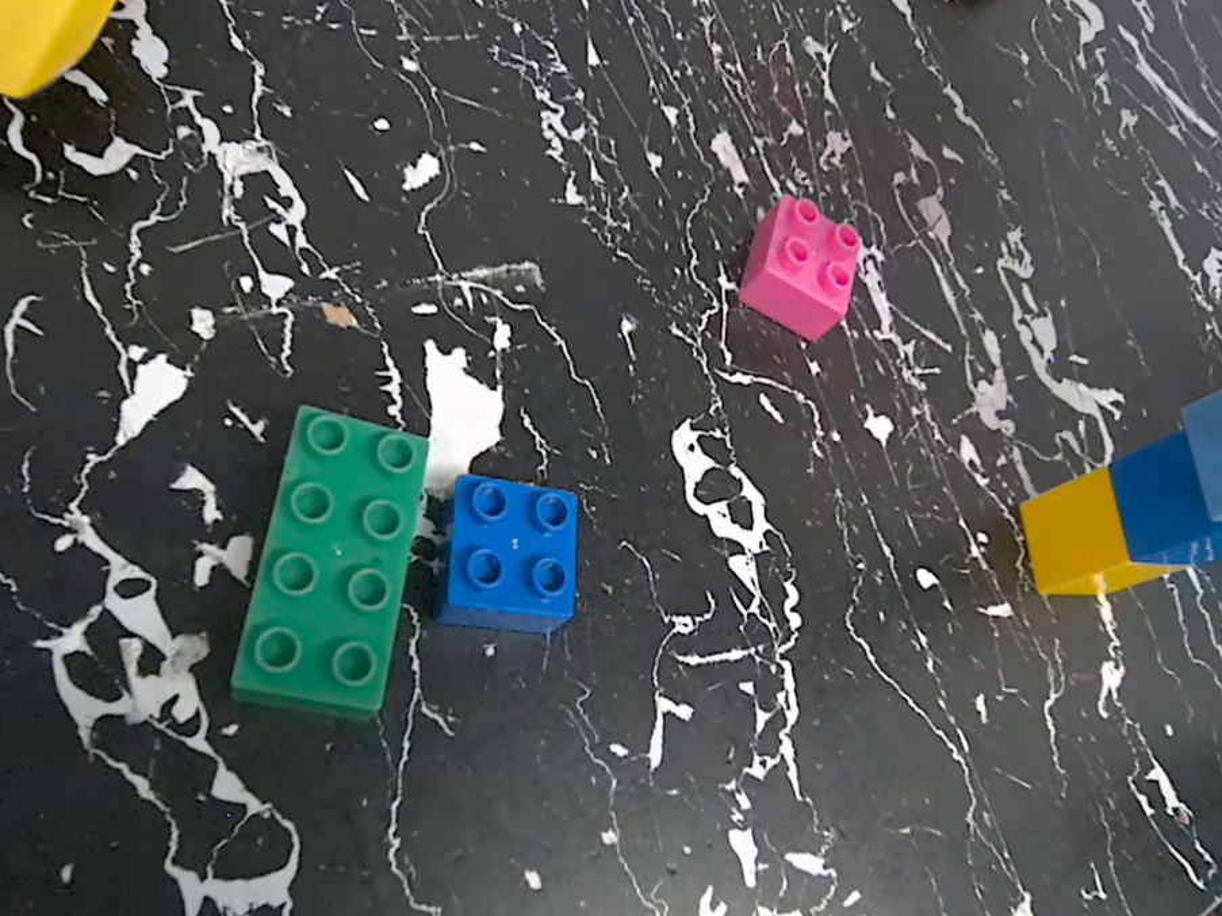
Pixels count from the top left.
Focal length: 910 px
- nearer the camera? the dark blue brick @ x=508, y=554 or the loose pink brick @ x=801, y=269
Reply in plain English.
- Between the dark blue brick @ x=508, y=554 and the loose pink brick @ x=801, y=269, the lens is nearest to the dark blue brick.
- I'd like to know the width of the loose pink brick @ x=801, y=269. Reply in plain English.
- The width across the loose pink brick @ x=801, y=269 works out to 36 millimeters.
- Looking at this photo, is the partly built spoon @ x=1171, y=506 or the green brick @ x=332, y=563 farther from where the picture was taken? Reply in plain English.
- In this photo, of the partly built spoon @ x=1171, y=506 and the green brick @ x=332, y=563, the more distant one is the partly built spoon.
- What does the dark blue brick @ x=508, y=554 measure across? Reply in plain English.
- The real-world width of the dark blue brick @ x=508, y=554 is close to 32 millimeters.
